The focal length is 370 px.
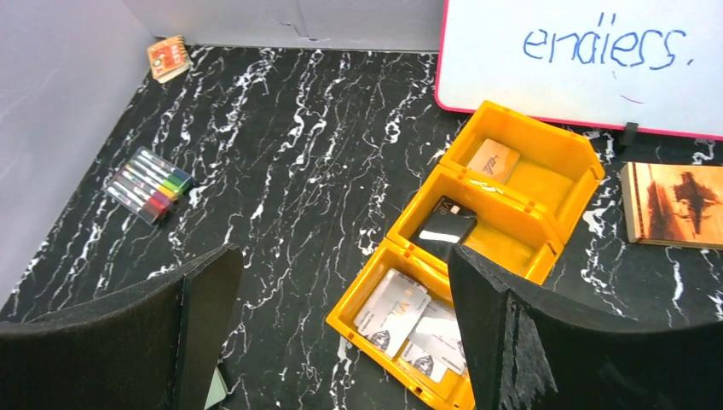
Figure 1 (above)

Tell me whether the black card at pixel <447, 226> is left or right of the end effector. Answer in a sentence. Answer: In this image, the black card at pixel <447, 226> sits on the gripper's right.
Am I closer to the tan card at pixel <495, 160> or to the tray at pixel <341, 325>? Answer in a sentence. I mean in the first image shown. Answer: Of the tray at pixel <341, 325> and the tan card at pixel <495, 160>, the fingertips are closer to the tray.
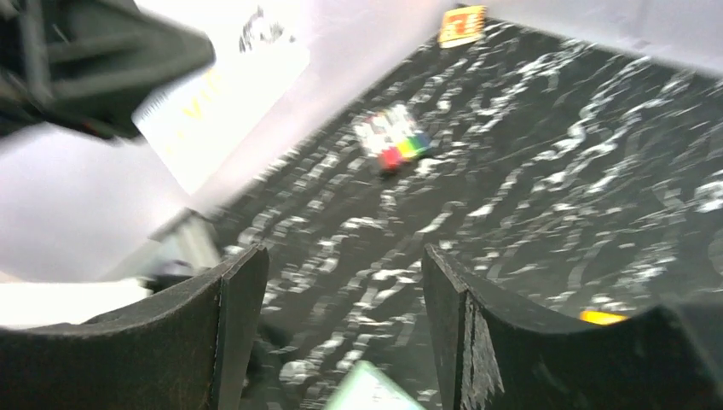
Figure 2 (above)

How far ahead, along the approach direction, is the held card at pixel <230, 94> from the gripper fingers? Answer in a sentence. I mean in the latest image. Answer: Along the gripper's pointing direction, the held card at pixel <230, 94> lies ahead of the fingertips by 7 cm.
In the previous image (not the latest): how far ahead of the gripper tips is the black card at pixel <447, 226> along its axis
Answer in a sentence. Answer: Only counting the approach direction, the black card at pixel <447, 226> is forward of the fingertip plane by 21 cm.
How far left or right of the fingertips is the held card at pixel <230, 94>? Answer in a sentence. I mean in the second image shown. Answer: Laterally, the held card at pixel <230, 94> lies away from the gripper tips by 5 cm left.
